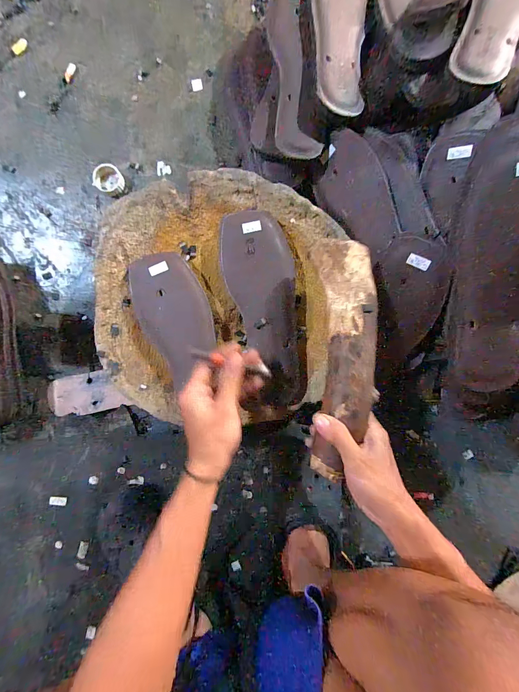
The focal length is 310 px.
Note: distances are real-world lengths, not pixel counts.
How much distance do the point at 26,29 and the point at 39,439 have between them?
65.4 cm

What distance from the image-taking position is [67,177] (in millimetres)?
494

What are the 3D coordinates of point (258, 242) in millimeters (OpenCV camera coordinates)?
(-1, -136, 412)

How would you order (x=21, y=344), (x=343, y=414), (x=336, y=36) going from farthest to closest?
(x=21, y=344), (x=336, y=36), (x=343, y=414)

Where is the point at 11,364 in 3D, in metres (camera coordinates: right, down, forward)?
(-0.381, 0.028, 0.480)

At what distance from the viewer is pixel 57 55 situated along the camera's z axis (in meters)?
0.496

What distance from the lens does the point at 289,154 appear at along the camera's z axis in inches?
16.43

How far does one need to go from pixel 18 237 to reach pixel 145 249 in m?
0.233

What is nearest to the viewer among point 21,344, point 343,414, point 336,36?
point 343,414

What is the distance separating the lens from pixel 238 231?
0.409 metres

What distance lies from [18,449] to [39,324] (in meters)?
0.198

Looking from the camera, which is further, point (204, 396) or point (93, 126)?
point (93, 126)

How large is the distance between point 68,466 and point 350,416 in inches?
17.40

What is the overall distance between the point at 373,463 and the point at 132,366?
1.058 feet

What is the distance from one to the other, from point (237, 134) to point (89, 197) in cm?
25.3

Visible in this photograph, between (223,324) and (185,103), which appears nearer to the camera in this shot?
(223,324)

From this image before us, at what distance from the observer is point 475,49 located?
345mm

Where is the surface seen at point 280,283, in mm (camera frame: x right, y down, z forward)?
(29, -84, 421)

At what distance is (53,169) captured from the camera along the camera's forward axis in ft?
1.621

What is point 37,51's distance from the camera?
0.499m

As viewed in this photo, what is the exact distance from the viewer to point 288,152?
1.371 ft

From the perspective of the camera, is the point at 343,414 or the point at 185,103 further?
the point at 185,103

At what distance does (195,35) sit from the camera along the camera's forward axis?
0.496m
